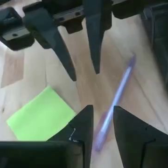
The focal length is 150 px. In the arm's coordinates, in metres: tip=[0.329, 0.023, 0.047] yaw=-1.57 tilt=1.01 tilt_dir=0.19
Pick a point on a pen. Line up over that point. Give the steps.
Pen: pixel (119, 95)
Going straight down, the gripper lands at: (117, 137)
Gap right in the picture ≈ 0.007 m
Gap up in the picture ≈ 0.050 m
Picture right, in the arm's axes = (cos(yaw), sin(yaw)) = (cos(-1.57), sin(-1.57)) = (0.001, -1.000)
Picture up, in the arm's axes = (-sin(yaw), cos(yaw)) = (1.000, 0.001)
Move = gap right × picture right + gap up × picture up = 0.007 × (0.001, -1.000) + 0.050 × (1.000, 0.001) = (0.050, -0.007) m
Target = tip + move = (0.329, 0.023) + (0.050, -0.007) = (0.379, 0.016) m
Length of the move = √(0.050² + (-0.007)²) = 0.050 m
Lined up already (within 0.02 m)? 0.050 ≥ 0.02, so no
